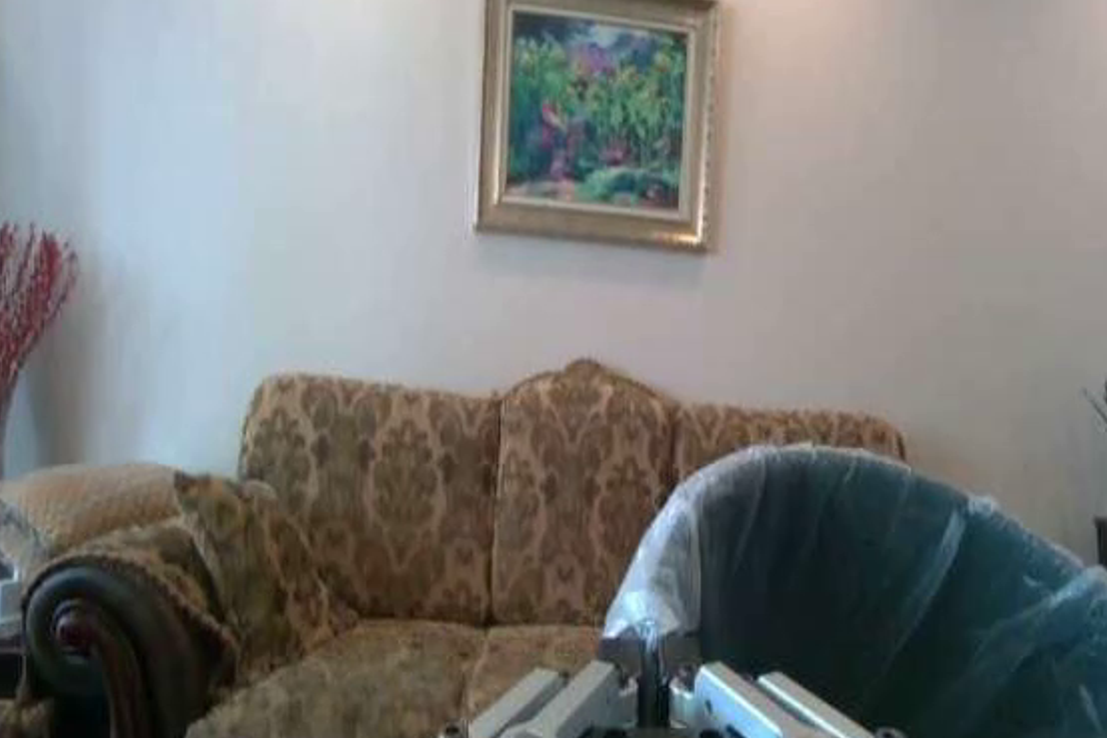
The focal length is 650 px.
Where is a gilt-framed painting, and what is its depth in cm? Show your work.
Position in the image: (595, 67)
Edge pixels: (483, 104), (711, 114)
Size in the image = √((711 - 483)² + (114 - 104)²) = 228 px
Actual size ≈ 78.2 cm
Distance = focal length × actual size / size in the image = 650 × 78.2 / 228 = 222.9 cm
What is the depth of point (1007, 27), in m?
2.393
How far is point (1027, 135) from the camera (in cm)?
242.1
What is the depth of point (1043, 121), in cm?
242.6
